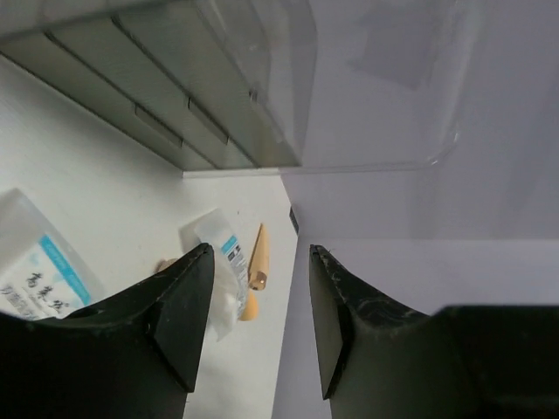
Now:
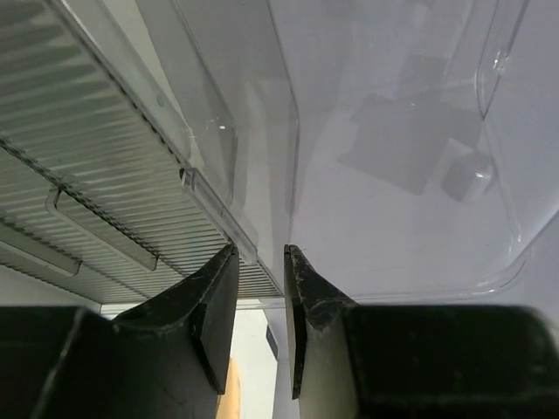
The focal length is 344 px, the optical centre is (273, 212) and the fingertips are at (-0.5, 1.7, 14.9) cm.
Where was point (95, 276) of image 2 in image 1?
[189, 149]
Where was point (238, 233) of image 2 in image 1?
[272, 124]
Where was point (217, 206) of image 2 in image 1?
[264, 108]
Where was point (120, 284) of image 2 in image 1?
[200, 155]
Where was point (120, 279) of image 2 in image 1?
[202, 152]
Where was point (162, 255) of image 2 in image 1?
[230, 135]
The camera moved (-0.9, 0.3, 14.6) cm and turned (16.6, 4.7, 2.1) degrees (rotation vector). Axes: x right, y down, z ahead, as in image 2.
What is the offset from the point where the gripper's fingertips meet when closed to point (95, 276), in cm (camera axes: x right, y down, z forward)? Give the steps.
Match in image 1: (189, 149)
Lens distortion: small
With the camera's turn undone = (189, 149) rotated by (-16.6, -4.7, -2.1) degrees = (159, 253)
Parallax in x = 159 - 95 = 64 px
Pixels from centre = 159 - 273 = -114 px
Depth = (focal length · move right - pixels from centre · move ahead) / parallax = (344 · (-0.9) - (-114) · 14.6) / 64 = (-309.6 - (-1664.4)) / 64 = 1354.8 / 64 = 21.2 cm
Right of the camera = (x - centre x) · depth / focal length = (95 - 273) · 21.2 / 344 = -11.0 cm
Down from the camera = (y - centre y) · depth / focal length = (276 - 212) · 21.2 / 344 = 3.9 cm
Offset = (right, down, depth) - fingertips = (-11.0, 3.9, 21.2) - (-0.5, 1.7, 14.9) = (-10.5, 2.2, 6.3) cm
Would the fingertips close on that exact spot? no
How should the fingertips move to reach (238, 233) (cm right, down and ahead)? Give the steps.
Match in image 1: (272, 124)
Lens distortion: small
With the camera's turn undone = (272, 124) rotated by (-16.6, -4.7, -2.1) degrees = (243, 226)
Parallax in y = 226 - 233 = -7 px, too small to triangulate
Estimated depth ≈ 14.8 cm
Right of the camera = (x - centre x) · depth / focal length = (238 - 273) · 14.8 / 344 = -1.5 cm
Down from the camera = (y - centre y) · depth / focal length = (233 - 212) · 14.8 / 344 = 0.9 cm
Offset = (right, down, depth) - fingertips = (-1.5, 0.9, 14.8) - (-0.5, 1.7, 14.9) = (-1.0, -0.8, -0.1) cm
Would the fingertips close on that exact spot? maybe
